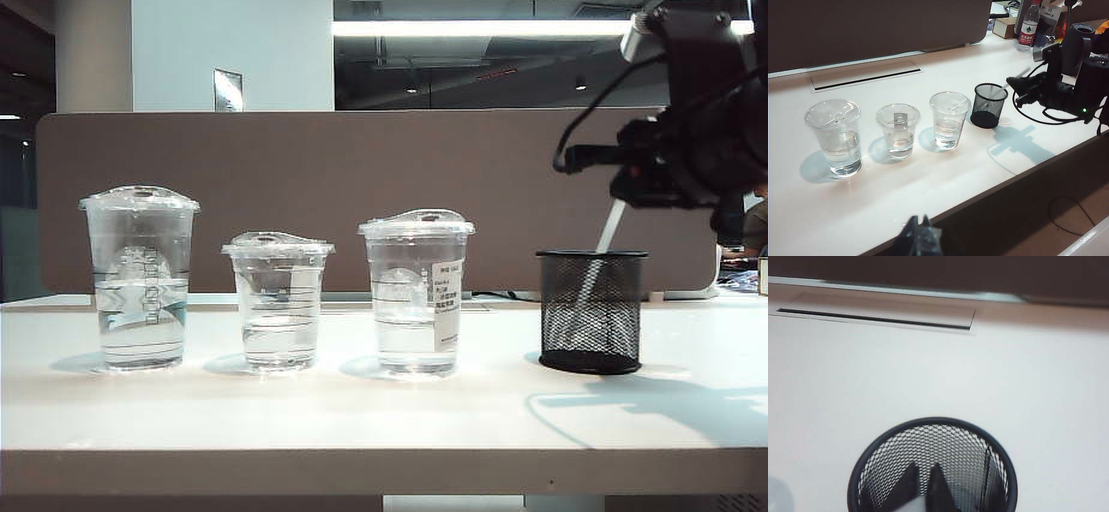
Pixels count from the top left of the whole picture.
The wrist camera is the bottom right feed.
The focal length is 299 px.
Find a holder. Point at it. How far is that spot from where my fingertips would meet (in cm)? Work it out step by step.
Where the fingertips would meet: pixel (925, 475), depth ≈ 9.6 cm
Holder: pixel (999, 466), depth ≈ 16.3 cm
Ahead = object depth - fingertip depth = 16.3 - 9.6 = 6.7 cm
Right of the fingertips ≈ 3.4 cm
Down from the fingertips ≈ 2.1 cm
Total distance = √(ahead² + right² + down²) = √(6.7² + 3.4² + 2.1²) = 7.8 cm
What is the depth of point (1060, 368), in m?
0.400
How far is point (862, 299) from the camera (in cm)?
60.2
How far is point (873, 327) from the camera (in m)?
0.505
